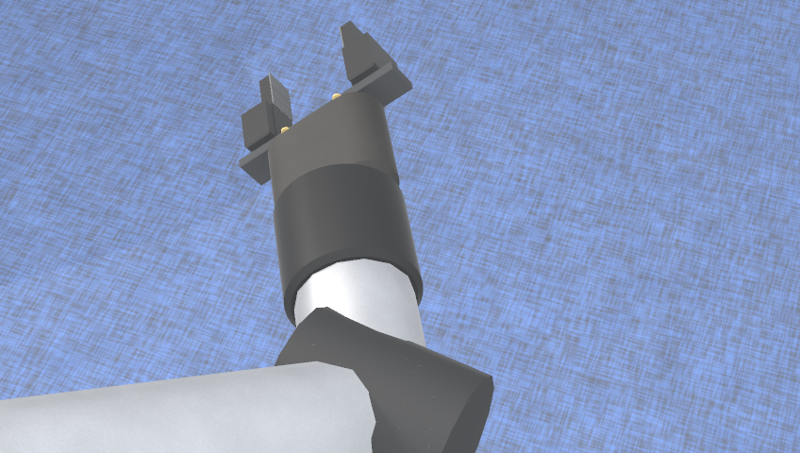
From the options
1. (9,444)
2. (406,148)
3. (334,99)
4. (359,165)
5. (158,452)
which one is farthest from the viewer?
(406,148)

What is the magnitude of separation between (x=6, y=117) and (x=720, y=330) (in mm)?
1156

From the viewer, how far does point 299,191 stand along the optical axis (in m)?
0.70

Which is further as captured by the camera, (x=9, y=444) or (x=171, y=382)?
(x=171, y=382)

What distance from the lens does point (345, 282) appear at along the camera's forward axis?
2.164ft

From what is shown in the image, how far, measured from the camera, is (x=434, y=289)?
83.85 inches

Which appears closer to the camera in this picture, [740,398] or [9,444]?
[9,444]

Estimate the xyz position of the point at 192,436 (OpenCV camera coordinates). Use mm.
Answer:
(-77, 78, 543)

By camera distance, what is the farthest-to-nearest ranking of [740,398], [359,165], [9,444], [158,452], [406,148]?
[406,148] → [740,398] → [359,165] → [158,452] → [9,444]

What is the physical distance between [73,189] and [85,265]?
0.488ft

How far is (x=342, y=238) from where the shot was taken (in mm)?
672

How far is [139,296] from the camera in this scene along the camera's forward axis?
2.12 metres

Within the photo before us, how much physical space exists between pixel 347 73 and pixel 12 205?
5.122ft

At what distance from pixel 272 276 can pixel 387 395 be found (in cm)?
154.9

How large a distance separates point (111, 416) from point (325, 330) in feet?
0.41

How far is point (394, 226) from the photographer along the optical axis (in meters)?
0.69

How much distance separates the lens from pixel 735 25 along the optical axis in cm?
245.3

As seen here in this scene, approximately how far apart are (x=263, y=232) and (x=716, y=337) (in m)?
0.68

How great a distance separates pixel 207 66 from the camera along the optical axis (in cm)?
239.8

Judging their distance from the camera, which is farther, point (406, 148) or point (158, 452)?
point (406, 148)

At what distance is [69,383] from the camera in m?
2.03

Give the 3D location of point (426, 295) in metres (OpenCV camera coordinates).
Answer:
(0.039, 0.100, 2.123)

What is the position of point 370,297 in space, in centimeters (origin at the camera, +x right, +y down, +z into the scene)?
(-1.3, 3.2, 65.2)
